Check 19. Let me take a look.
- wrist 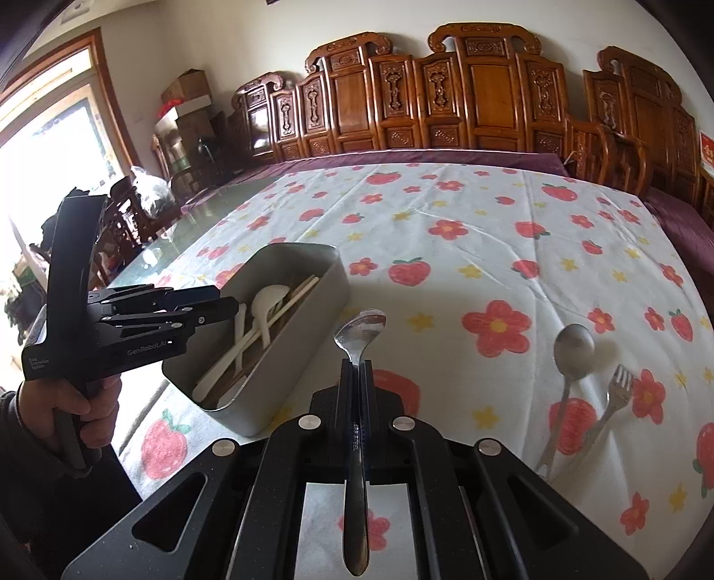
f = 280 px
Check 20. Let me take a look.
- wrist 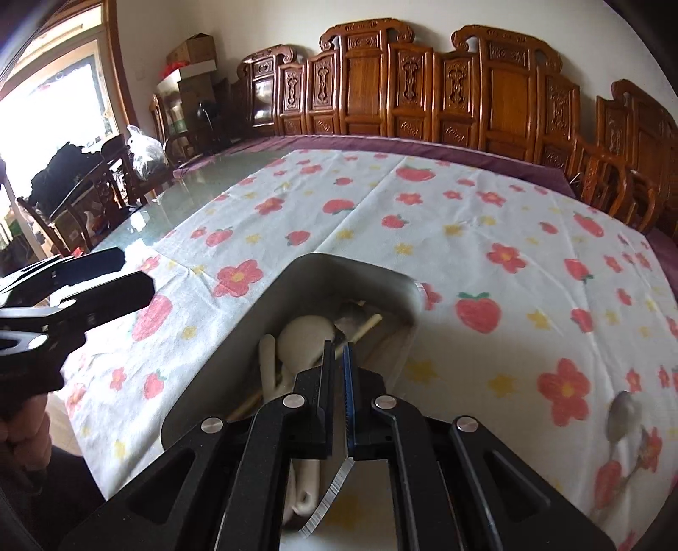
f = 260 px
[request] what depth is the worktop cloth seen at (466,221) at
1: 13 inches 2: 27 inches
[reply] 1
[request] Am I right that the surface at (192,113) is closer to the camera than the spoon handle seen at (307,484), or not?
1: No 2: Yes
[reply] 1
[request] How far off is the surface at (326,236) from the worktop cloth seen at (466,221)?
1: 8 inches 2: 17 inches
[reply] 1
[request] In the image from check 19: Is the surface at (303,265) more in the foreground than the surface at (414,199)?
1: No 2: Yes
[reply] 2
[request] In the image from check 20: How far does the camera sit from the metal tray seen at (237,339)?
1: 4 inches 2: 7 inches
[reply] 2
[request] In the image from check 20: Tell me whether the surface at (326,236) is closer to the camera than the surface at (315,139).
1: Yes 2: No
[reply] 1
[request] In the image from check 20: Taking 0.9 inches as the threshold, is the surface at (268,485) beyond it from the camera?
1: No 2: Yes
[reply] 2
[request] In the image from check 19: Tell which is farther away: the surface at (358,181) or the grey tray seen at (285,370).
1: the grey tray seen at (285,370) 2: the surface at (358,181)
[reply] 2
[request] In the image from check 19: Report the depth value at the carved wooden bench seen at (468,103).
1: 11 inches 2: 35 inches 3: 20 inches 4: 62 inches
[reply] 2
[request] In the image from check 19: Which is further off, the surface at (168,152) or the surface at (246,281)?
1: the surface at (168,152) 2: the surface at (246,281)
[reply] 1
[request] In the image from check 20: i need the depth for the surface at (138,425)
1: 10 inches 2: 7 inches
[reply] 2
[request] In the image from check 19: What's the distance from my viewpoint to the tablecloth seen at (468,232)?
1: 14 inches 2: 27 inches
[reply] 1
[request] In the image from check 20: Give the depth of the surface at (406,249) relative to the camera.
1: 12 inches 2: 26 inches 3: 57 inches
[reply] 1
